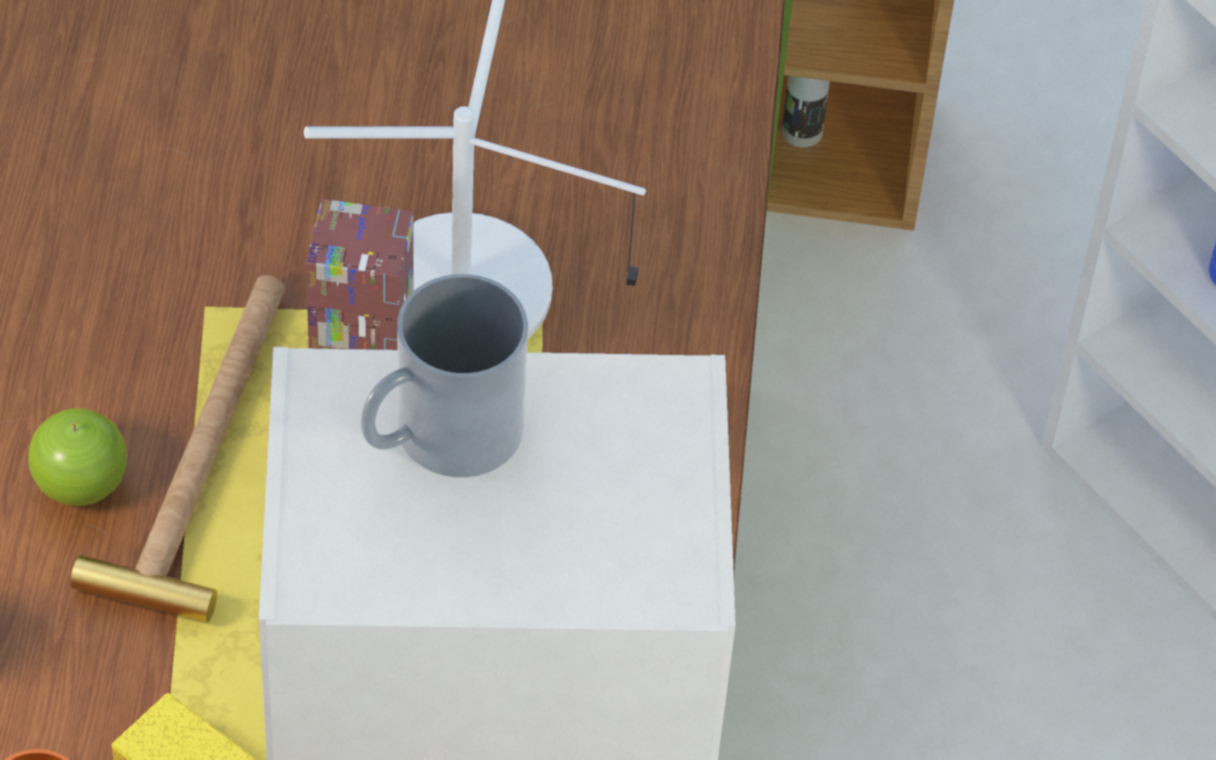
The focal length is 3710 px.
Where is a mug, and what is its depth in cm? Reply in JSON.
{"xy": [453, 405], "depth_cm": 240.2}
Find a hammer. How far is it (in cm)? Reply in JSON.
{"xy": [188, 482], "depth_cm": 291.9}
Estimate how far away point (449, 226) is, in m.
3.101
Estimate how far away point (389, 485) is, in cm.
245.9
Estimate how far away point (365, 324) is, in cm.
287.6
